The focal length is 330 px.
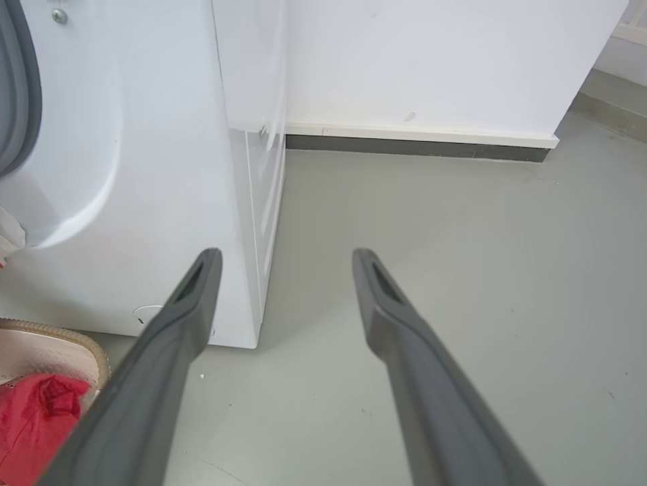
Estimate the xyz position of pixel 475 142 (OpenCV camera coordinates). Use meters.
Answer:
(0.368, -0.248, 0.857)

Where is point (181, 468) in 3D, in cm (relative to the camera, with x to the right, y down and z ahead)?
(-18.2, 29.0, 40.4)

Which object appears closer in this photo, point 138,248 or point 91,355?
point 138,248

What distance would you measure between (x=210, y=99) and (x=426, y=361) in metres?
0.20

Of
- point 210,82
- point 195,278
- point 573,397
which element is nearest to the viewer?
point 195,278

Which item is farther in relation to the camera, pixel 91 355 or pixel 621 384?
pixel 621 384

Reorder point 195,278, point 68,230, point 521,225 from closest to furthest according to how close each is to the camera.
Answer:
point 195,278 → point 68,230 → point 521,225

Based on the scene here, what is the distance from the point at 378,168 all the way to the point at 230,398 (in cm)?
62.8

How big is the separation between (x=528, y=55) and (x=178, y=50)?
789 millimetres

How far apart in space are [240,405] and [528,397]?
41.9 centimetres

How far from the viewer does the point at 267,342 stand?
1.739 ft

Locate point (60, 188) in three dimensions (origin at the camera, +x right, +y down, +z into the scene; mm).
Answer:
(-248, -51, 282)

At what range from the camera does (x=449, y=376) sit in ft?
0.24

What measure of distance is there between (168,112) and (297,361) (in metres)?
0.41

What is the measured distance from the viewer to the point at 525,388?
523 millimetres

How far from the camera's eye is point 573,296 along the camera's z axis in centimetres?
64.2

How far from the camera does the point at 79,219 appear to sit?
0.30 meters

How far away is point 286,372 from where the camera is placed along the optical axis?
50.3 centimetres

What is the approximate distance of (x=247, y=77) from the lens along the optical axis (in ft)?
0.91

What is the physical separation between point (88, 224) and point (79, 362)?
0.22m

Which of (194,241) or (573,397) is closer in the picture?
(194,241)

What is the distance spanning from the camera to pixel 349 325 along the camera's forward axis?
568mm

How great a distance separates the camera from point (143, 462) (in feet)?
0.17
